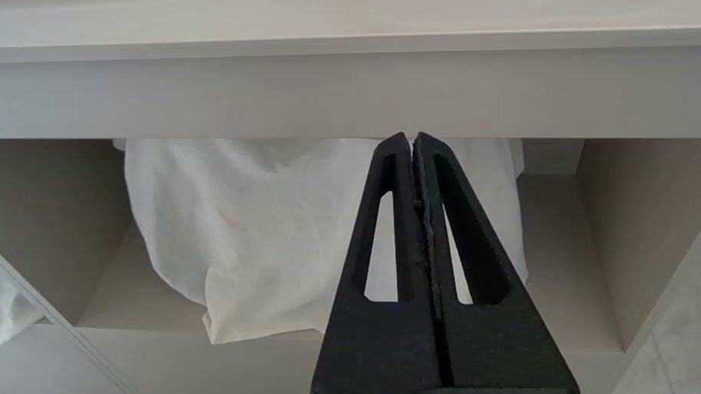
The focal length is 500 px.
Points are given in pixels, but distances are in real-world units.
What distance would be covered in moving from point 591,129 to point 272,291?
0.491 meters

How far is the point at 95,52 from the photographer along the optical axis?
0.385 meters

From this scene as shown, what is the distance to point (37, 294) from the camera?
28.83 inches

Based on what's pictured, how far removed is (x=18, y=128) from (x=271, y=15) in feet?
0.885

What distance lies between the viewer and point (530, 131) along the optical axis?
0.402 meters

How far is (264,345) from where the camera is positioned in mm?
772

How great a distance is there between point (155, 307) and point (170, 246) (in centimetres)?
14.0

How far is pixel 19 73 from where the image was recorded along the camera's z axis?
412 mm

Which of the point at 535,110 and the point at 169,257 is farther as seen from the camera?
the point at 169,257

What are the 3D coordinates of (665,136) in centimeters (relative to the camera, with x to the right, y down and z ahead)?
(25.8, -4.9, 39.4)

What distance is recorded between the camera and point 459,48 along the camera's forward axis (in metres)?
0.342

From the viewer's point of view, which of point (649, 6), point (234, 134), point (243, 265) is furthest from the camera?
point (243, 265)

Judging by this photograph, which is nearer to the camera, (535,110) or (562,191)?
(535,110)

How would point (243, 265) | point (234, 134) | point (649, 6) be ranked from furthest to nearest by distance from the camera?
point (243, 265)
point (234, 134)
point (649, 6)

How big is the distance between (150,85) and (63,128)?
0.115 m

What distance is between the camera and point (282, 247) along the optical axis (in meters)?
0.694

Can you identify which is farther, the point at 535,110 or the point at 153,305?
the point at 153,305

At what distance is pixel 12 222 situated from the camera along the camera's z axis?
0.679 metres

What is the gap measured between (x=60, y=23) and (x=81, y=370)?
74.0 cm

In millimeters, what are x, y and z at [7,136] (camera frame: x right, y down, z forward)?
(-324, -57, 478)

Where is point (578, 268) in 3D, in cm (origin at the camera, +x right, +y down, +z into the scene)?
(35.5, 11.0, 76.6)

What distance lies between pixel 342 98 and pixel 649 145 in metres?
0.419

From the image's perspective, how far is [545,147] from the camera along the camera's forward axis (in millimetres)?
862
